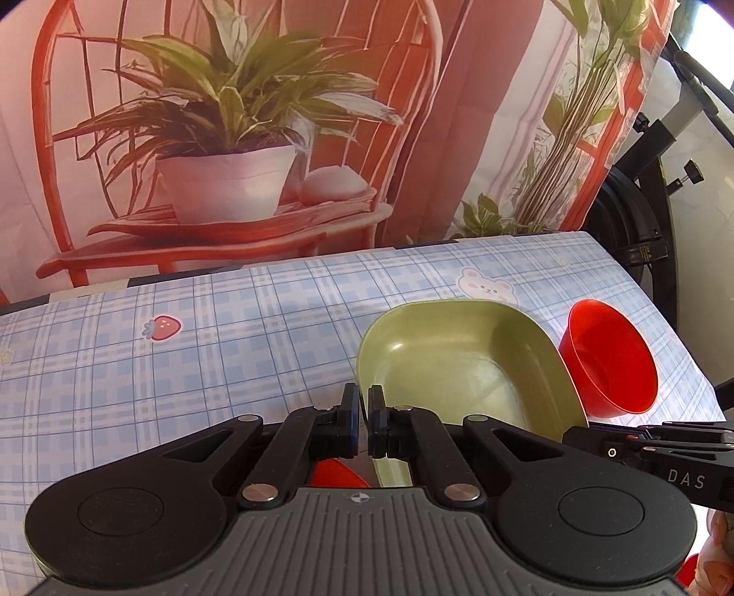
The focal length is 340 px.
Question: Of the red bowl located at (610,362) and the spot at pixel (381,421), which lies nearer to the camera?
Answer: The spot at pixel (381,421)

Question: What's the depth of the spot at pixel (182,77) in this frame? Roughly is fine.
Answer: Around 0.21 m

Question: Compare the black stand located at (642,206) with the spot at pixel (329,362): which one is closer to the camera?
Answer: The spot at pixel (329,362)

